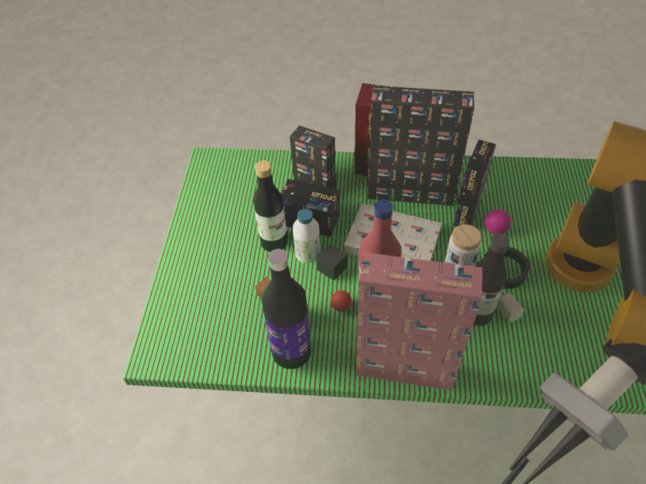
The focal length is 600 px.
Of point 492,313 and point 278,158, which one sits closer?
point 492,313

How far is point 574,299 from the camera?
120.6cm

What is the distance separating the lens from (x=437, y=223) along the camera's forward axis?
130.6cm

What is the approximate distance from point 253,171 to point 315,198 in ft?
0.810

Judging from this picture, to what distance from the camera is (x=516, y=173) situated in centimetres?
143.3

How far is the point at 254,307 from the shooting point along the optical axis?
1216 millimetres

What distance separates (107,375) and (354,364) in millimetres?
1213

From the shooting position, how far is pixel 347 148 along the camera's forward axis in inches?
106.13

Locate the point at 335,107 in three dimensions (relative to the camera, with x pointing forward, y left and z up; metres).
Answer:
(2.876, -0.060, 0.647)

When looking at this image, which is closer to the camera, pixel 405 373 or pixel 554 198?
pixel 405 373

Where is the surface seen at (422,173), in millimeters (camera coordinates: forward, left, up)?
(1305, -218, 151)

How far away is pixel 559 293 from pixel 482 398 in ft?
0.971

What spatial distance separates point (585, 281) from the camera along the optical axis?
3.906 ft

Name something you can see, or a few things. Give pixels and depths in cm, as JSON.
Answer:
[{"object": "box", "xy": [313, 201], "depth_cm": 128.1}, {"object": "cube", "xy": [332, 262], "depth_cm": 122.5}, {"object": "bottle", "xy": [286, 315], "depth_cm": 98.1}]

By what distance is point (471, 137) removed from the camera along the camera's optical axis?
2.716 meters

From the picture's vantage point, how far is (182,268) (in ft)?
4.212

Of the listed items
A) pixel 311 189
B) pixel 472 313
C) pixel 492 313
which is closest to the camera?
pixel 472 313

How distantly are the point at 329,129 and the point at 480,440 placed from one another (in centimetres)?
153.9
